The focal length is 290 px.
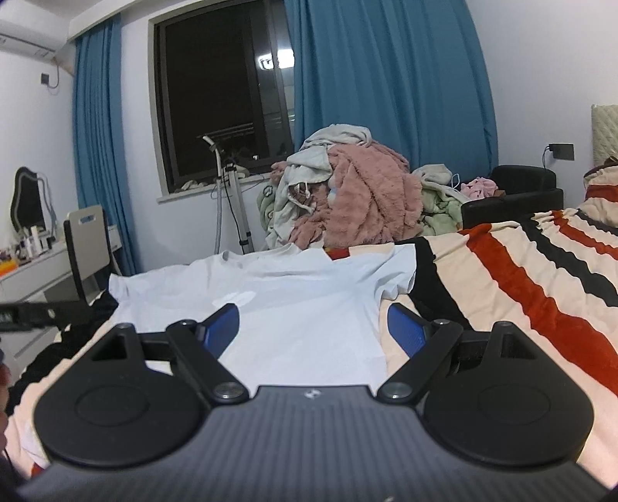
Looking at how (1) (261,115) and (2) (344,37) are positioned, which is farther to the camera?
(1) (261,115)

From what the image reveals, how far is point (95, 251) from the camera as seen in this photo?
1245mm

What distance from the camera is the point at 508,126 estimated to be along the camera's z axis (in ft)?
5.12

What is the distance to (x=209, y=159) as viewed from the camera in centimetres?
190.8

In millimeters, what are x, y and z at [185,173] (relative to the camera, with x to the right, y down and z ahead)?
(-936, -479, 1910)

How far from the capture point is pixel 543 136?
1.24 meters

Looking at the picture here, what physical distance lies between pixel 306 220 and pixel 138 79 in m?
1.69

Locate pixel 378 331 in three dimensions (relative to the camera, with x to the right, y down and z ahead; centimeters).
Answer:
(10.8, 15.4, 45.2)

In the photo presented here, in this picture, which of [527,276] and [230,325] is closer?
[230,325]

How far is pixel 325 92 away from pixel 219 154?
2.510ft

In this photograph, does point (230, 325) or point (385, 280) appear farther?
point (385, 280)

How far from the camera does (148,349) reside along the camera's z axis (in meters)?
0.08

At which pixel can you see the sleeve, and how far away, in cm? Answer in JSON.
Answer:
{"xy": [398, 270], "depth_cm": 60.7}

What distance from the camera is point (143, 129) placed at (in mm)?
1703

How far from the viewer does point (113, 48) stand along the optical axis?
54.82 inches

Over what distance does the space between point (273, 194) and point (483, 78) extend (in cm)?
175.4

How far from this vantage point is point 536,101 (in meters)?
1.20

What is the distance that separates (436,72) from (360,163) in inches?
42.95

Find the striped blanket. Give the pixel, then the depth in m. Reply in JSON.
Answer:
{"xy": [522, 286], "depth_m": 0.465}
